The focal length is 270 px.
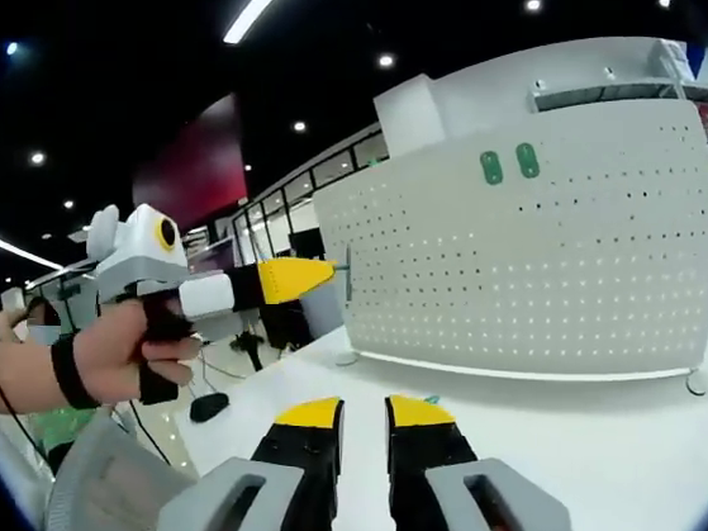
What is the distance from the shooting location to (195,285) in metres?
0.134

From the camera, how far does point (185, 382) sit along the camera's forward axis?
156 mm

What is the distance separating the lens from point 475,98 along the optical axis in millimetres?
2189

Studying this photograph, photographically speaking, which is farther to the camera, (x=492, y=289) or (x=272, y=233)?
(x=272, y=233)

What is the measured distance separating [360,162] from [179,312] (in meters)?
4.272

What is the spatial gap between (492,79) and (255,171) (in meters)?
4.391

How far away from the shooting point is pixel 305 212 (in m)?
5.017

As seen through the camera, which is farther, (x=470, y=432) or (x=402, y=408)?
(x=470, y=432)

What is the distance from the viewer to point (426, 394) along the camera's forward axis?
0.380m

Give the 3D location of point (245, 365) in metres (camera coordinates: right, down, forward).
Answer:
(-1.141, 1.031, 2.483)

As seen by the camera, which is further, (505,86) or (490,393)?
(505,86)

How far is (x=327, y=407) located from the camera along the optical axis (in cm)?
8.7

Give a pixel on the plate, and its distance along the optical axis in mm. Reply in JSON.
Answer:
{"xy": [537, 276], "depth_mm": 292}

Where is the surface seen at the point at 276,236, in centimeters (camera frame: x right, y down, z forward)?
(-168.7, -63.9, 565.8)

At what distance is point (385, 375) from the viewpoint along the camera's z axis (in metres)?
0.471

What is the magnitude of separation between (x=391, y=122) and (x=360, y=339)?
2782mm

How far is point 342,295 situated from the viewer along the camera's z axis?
57.4 cm

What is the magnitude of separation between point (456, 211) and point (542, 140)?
0.161 metres
